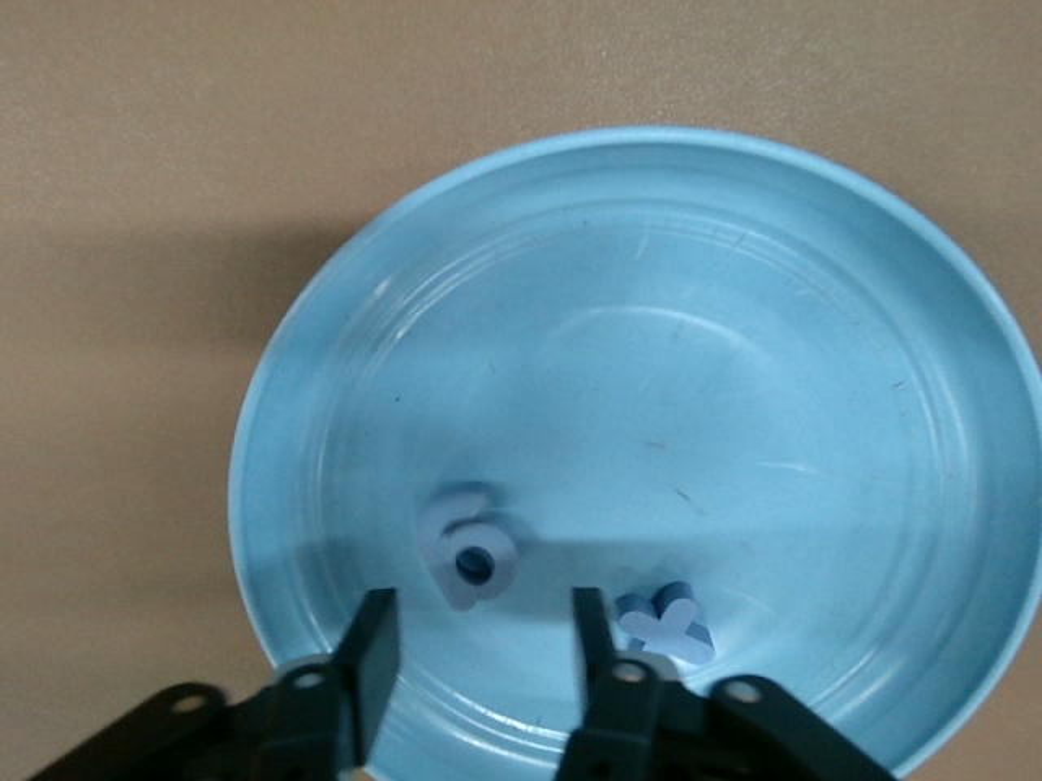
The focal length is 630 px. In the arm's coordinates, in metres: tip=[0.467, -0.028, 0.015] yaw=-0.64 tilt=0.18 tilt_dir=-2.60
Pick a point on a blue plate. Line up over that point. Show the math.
Blue plate: pixel (713, 366)
Spot straight below the gripper: (487, 599)
Offset right in the image ≈ 0.059 m
Offset up in the image ≈ 0.064 m
Image right, in the arm's axes = (cos(yaw), sin(yaw)) = (cos(-0.64), sin(-0.64)) = (0.802, -0.597)
Image up, in the arm's axes = (-sin(yaw), cos(yaw)) = (0.597, 0.802)
Move = offset right × image right + offset up × image up = 0.059 × (0.802, -0.597) + 0.064 × (0.597, 0.802) = (0.086, 0.016) m
New position = tip + move = (0.467, -0.028) + (0.086, 0.016) = (0.553, -0.012) m
Distance to move = √(0.086² + 0.016²) = 0.087 m
Already lined up (within 0.02 m)? 0.087 ≥ 0.02, so no
